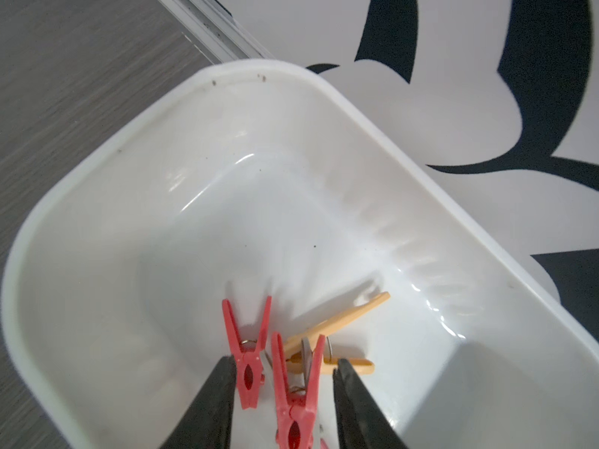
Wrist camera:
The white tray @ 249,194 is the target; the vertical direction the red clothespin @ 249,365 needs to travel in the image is up.
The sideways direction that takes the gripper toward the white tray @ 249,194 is left.
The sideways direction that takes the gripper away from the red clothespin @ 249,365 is right.
